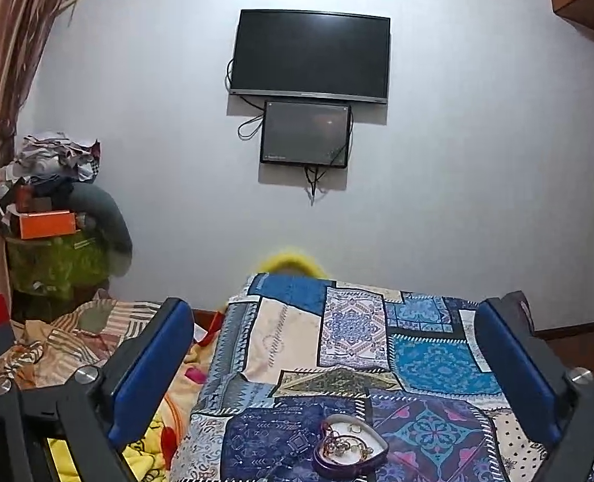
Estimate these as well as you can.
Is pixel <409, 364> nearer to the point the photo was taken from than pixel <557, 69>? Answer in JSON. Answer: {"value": true}
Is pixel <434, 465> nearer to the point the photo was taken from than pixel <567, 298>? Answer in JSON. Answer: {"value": true}
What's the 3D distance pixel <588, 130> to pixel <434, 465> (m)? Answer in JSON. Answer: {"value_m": 2.09}
